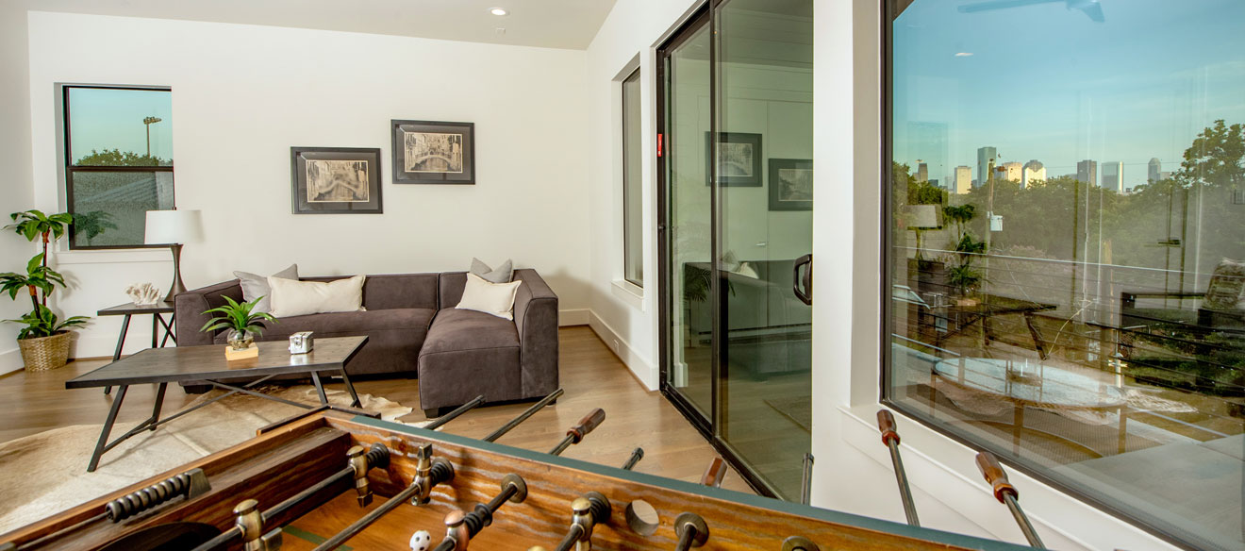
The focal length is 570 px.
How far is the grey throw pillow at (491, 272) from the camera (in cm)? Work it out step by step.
Edges: (469, 269), (513, 271)
Real size: about 34.6 cm
Size in the image = sqrt((513 - 469)^2 + (271 - 269)^2) = 44 px
Depth = focal length * real size / size in the image = 570 * 34.6 / 44 = 448.2 cm
